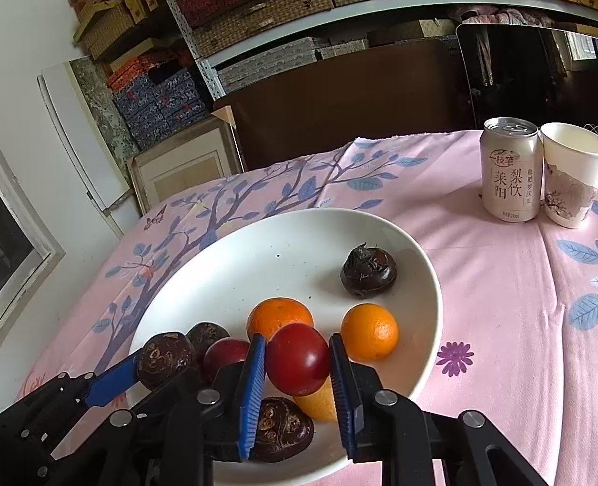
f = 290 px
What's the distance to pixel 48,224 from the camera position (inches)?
37.2 inches
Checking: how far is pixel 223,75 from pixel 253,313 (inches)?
45.1 inches
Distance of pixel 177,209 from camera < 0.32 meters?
no
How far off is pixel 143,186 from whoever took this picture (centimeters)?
130.1 centimeters
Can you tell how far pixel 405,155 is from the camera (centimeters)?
38.8 centimeters
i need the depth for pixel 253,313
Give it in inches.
7.6 inches
